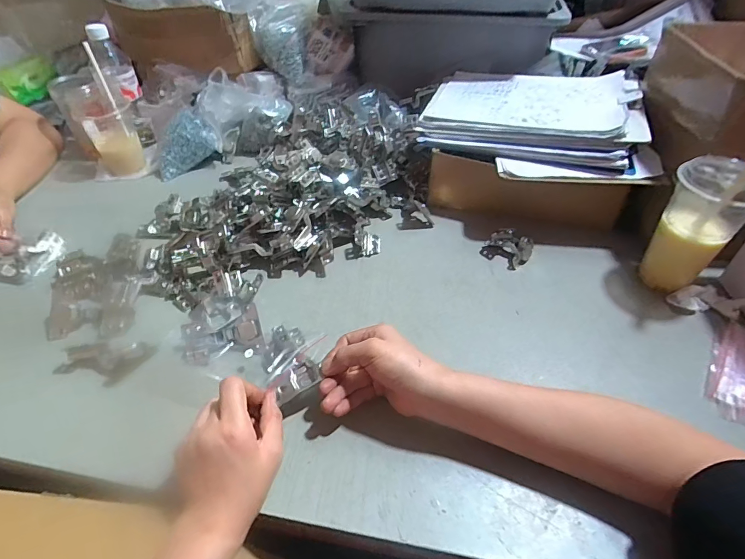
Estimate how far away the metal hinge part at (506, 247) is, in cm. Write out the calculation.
Edges: (485, 241), (527, 262)
Actual span ≈ 7.0 cm
Span in the image = sqrt((527 - 485)^2 + (262 - 241)^2) = 47 px
Focal length ≈ 420 px
Distance from the camera = focal length * actual span / span in the image = 420 * 7.0 / 47 = 62.6 cm
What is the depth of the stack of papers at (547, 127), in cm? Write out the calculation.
Edges: (414, 127), (648, 126)
Actual span ≈ 37.4 cm
Span in the image = sqrt((648 - 414)^2 + (127 - 126)^2) = 234 px
Distance from the camera = focal length * actual span / span in the image = 420 * 37.4 / 234 = 67.1 cm
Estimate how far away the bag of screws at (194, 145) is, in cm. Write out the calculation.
Edges: (157, 171), (219, 133)
Actual span ≈ 13.8 cm
Span in the image = sqrt((219 - 157)^2 + (171 - 133)^2) = 73 px
Distance from the camera = focal length * actual span / span in the image = 420 * 13.8 / 73 = 79.4 cm
